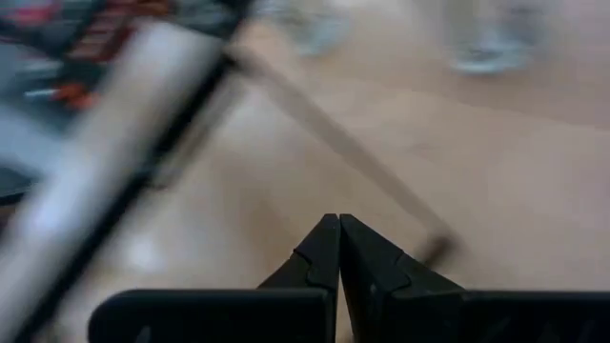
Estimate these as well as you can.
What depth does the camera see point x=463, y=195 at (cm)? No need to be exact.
17
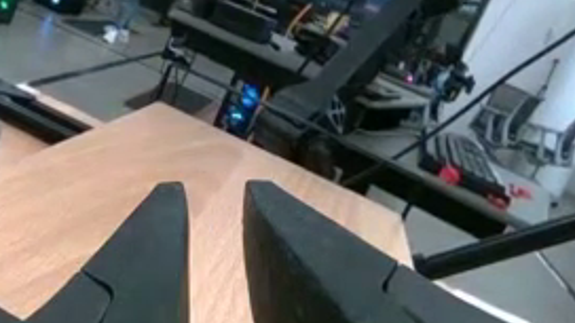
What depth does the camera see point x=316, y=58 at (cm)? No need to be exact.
142
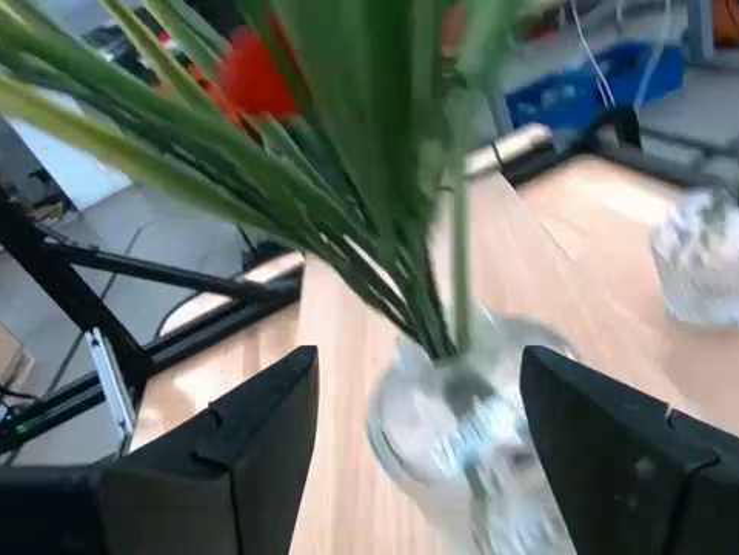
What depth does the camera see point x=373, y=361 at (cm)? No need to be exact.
33
